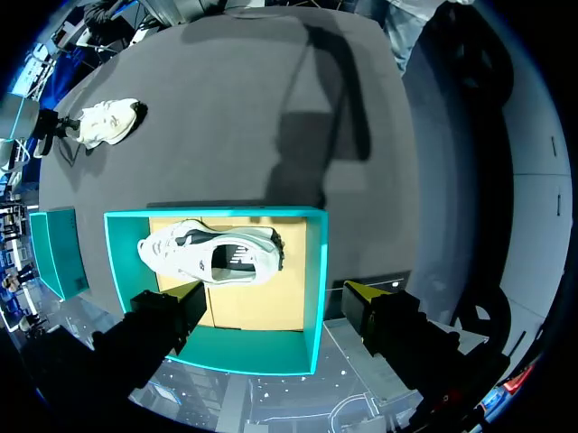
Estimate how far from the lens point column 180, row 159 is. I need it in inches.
I'd say 14.0 inches.

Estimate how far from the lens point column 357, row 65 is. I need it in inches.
I'd say 13.3 inches.

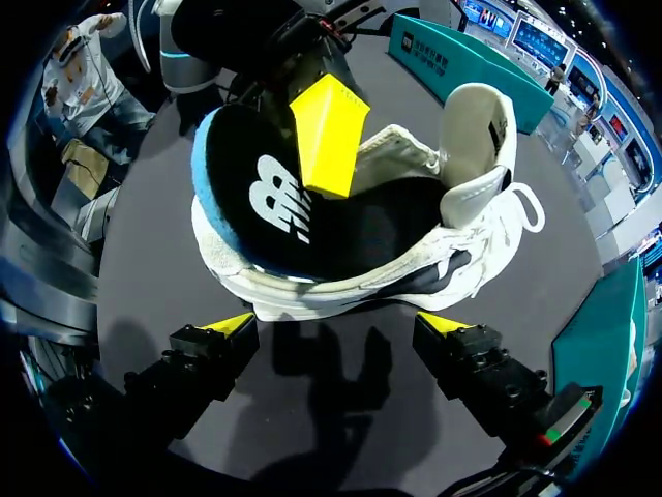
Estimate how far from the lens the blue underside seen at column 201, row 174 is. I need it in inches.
I'd say 1.9 inches.

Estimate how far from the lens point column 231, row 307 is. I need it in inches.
I'd say 7.0 inches.

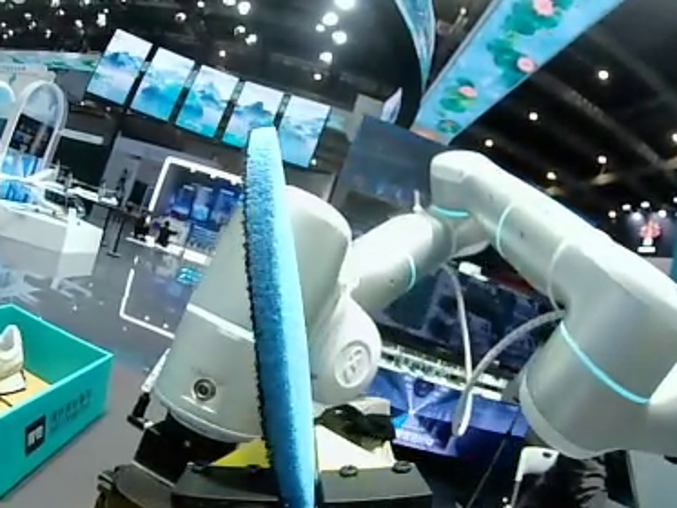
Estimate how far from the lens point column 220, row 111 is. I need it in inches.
I'd say 244.4 inches.

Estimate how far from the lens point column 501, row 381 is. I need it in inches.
I'd say 96.4 inches.

